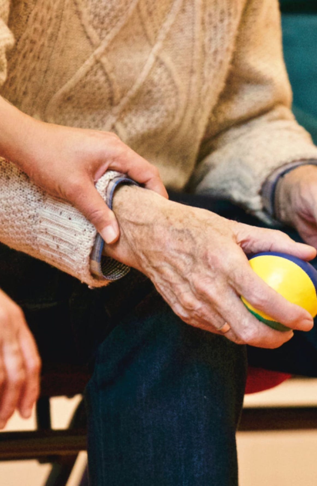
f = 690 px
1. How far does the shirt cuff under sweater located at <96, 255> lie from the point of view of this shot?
55.1 centimeters
